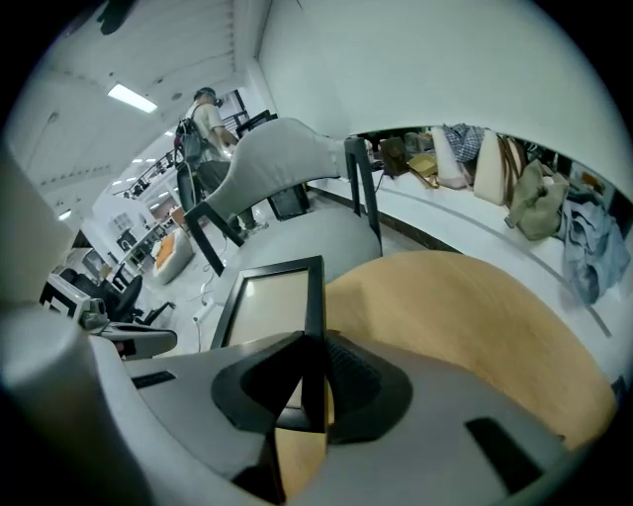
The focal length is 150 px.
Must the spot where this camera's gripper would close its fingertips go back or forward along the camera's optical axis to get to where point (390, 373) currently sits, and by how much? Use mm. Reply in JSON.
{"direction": "back", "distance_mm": 53}

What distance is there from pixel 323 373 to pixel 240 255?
0.409m

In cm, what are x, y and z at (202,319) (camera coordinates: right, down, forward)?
(-84.3, 46.8, 89.7)

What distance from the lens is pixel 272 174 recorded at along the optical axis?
0.529 meters

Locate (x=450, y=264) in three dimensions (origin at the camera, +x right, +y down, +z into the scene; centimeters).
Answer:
(20.8, 1.3, 18.8)

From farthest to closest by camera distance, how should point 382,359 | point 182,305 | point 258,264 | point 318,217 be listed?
point 182,305 → point 318,217 → point 258,264 → point 382,359

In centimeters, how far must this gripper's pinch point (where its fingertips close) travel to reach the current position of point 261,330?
5.1

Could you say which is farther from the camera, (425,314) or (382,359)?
(425,314)

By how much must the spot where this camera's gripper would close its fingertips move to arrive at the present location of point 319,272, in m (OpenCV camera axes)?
(0.010, -0.037, 0.037)

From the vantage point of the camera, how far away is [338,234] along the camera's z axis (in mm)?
350

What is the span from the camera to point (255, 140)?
46.1cm

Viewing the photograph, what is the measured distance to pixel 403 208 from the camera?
0.800 m

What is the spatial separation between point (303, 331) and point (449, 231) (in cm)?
82.9

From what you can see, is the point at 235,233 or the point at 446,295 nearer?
the point at 446,295

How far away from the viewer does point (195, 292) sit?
1179 mm

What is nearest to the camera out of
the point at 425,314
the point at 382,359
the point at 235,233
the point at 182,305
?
the point at 382,359

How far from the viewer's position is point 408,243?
0.874m

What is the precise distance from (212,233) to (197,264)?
3.202 ft

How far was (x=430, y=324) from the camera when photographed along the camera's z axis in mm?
145

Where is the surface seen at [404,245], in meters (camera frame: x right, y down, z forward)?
(0.552, -0.067, 0.876)

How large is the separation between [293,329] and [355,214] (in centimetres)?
37.0

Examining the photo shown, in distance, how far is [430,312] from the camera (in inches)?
6.08

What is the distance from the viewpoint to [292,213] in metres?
1.572

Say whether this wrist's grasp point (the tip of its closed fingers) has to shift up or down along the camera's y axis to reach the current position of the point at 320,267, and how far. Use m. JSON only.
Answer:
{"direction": "up", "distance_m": 0.042}

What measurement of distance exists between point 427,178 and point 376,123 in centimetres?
62.8

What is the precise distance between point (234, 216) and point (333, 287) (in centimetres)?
47.7
